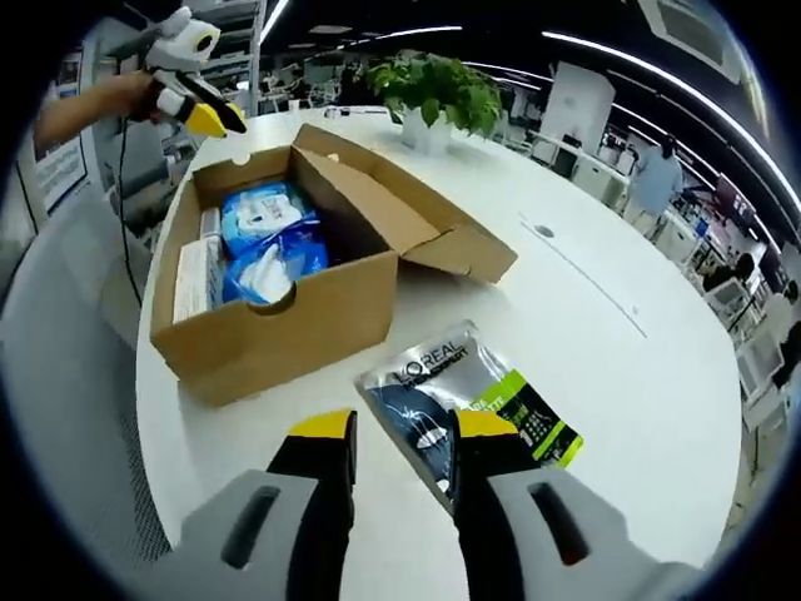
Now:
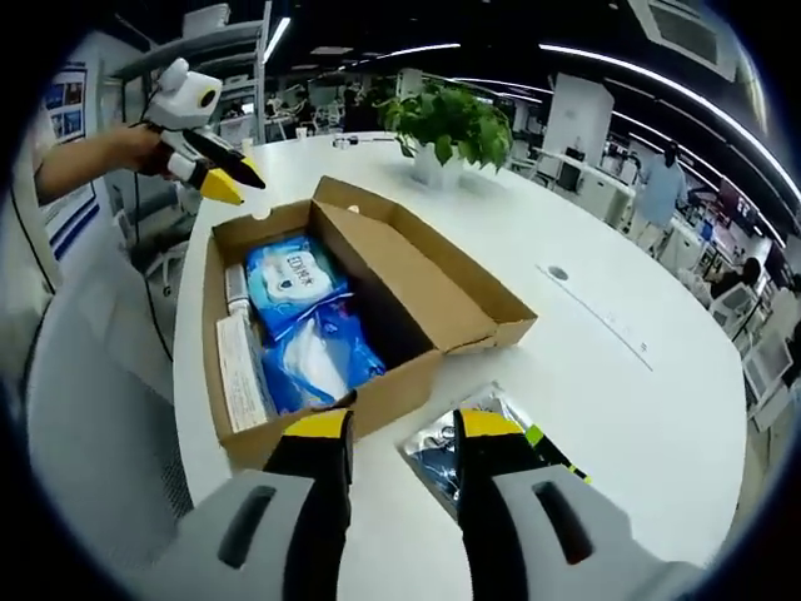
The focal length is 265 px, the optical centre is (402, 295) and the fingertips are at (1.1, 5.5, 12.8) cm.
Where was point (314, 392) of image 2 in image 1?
[262, 303]
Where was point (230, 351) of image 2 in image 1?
[189, 269]
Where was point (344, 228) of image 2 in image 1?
[319, 166]
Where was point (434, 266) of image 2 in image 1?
[416, 213]
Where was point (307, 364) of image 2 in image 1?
[263, 284]
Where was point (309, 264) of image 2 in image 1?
[283, 204]
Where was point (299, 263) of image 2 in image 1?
[273, 203]
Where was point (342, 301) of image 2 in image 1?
[309, 230]
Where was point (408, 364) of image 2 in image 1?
[360, 262]
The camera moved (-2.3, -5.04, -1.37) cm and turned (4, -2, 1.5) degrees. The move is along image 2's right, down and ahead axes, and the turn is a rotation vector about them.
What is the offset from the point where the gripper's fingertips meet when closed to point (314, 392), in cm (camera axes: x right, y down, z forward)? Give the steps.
In image 1: (262, 303)
Lens distortion: too large to triangulate
Estimated depth ≈ 17.5 cm
Right of the camera ≈ -6.3 cm
Down from the camera ≈ 7.0 cm
Offset = (right, down, depth) − fingertips = (-6.3, 7.0, 17.5) − (1.1, 5.5, 12.8) = (-7.4, 1.5, 4.7) cm
Between the fingers? no
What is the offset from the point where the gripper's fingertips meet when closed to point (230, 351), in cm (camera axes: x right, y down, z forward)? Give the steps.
In image 1: (189, 269)
Lens distortion: too large to triangulate
Estimated depth ≈ 17.8 cm
Right of the camera ≈ -13.8 cm
Down from the camera ≈ 4.5 cm
Offset = (right, down, depth) − fingertips = (-13.8, 4.5, 17.8) − (1.1, 5.5, 12.8) = (-14.9, -1.0, 5.0) cm
Between the fingers? no
